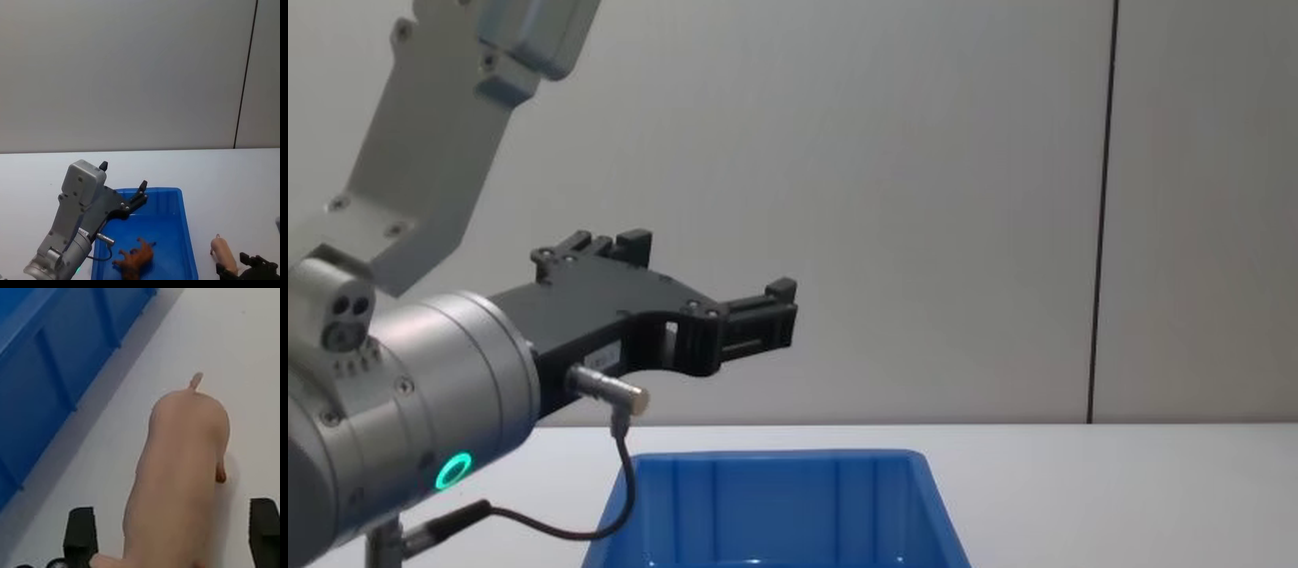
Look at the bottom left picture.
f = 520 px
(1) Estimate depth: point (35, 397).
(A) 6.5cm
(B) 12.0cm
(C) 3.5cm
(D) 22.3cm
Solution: (D) 22.3cm
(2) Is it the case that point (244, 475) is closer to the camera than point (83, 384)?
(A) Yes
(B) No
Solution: (A) Yes
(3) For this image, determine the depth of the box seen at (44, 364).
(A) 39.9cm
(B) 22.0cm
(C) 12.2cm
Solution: (B) 22.0cm
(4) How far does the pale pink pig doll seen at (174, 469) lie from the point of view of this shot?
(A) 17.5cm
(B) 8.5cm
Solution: (A) 17.5cm
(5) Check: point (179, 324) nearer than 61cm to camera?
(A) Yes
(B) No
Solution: (A) Yes
